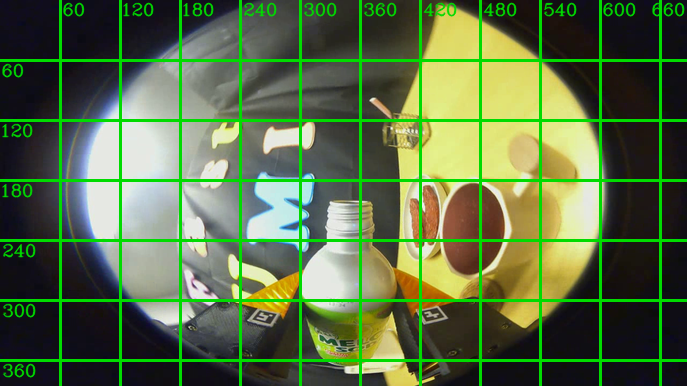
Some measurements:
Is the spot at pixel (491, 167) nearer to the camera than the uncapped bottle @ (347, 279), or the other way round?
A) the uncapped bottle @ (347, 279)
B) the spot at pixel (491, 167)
A)
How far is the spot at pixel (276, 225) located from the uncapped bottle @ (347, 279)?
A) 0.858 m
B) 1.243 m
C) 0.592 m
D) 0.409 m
C)
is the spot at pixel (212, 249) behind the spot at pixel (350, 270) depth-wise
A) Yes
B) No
A)
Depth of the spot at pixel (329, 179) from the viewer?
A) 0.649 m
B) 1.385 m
A)
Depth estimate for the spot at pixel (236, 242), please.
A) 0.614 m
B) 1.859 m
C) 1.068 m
A)
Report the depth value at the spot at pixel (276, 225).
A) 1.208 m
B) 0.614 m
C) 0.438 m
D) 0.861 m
B)
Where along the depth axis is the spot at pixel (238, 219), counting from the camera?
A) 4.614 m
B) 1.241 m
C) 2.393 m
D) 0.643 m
D)
